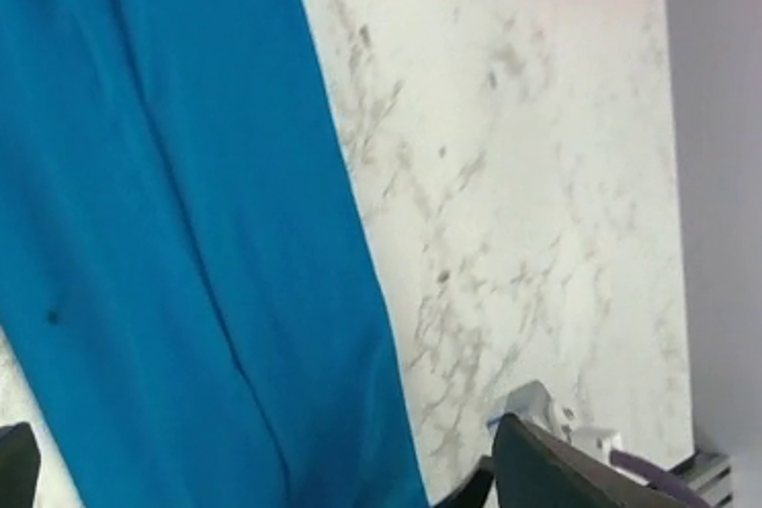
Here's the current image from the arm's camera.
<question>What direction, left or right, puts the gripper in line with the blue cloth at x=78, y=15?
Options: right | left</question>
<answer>left</answer>
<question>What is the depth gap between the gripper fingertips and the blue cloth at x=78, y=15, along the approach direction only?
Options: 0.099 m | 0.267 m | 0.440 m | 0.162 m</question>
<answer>0.267 m</answer>
